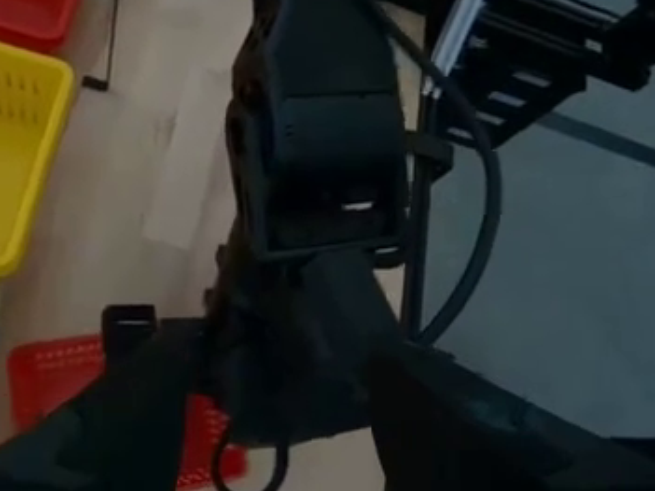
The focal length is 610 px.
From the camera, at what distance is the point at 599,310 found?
1753 mm

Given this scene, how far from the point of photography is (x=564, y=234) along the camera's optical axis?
70.99 inches

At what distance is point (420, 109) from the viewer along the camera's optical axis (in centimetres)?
67.6

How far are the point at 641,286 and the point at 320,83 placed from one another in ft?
5.952

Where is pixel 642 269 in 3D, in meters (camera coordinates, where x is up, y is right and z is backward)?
(-0.070, 0.874, -1.864)

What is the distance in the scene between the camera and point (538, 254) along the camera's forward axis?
1.741 meters

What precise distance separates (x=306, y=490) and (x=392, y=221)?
0.292 metres

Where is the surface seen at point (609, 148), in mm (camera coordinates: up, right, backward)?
(294, 841, -1999)

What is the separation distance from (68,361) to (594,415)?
1522mm

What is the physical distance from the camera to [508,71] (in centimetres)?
78.5

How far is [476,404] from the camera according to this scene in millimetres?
79

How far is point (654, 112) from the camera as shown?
213.8 cm

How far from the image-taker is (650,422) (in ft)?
5.523

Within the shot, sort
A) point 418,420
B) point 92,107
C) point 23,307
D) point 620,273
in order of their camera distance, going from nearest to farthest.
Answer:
point 418,420 < point 23,307 < point 92,107 < point 620,273

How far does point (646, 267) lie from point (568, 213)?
0.273 m

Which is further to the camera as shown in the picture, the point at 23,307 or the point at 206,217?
the point at 206,217

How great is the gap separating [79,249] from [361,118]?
12.31 inches

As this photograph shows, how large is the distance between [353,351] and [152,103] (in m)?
0.390

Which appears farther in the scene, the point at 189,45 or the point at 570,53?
the point at 570,53

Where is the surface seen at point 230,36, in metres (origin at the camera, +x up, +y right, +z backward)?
(0.213, -0.100, -0.611)

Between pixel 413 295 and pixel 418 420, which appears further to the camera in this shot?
pixel 413 295

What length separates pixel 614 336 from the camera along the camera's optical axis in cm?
174.0

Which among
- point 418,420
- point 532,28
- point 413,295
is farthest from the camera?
point 532,28
